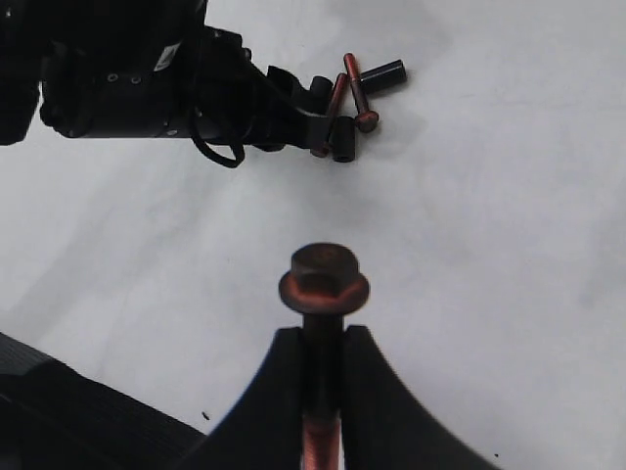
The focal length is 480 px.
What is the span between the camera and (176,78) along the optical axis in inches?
9.73

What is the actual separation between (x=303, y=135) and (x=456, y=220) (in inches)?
4.90

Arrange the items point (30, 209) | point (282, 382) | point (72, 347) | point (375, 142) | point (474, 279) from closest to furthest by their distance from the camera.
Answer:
point (282, 382)
point (474, 279)
point (375, 142)
point (72, 347)
point (30, 209)

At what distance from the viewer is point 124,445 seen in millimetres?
384

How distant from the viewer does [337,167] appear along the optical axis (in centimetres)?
38.1

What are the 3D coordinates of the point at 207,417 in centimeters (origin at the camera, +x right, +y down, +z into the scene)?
(-8.7, 15.8, 37.4)

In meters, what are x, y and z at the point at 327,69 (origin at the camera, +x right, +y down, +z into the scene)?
(0.006, -0.121, 0.402)

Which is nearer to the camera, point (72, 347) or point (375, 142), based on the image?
point (375, 142)

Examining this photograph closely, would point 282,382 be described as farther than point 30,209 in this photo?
No

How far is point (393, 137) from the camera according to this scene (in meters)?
0.37

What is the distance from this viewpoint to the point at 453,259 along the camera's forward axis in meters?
0.33

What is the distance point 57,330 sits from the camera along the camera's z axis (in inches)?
17.51

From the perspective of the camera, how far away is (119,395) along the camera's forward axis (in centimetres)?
40.6

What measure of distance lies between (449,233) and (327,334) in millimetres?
256

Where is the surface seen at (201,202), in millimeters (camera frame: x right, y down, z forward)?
(-103, -10, 420)

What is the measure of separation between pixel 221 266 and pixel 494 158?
9.00 inches

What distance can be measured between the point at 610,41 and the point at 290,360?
13.39 inches

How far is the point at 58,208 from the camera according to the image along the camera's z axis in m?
0.48

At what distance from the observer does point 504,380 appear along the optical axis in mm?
308

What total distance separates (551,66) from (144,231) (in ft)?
1.16

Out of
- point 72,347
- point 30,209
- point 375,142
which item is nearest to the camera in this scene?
point 375,142

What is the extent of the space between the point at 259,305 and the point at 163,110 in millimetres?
185

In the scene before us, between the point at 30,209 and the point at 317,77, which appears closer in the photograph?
the point at 317,77
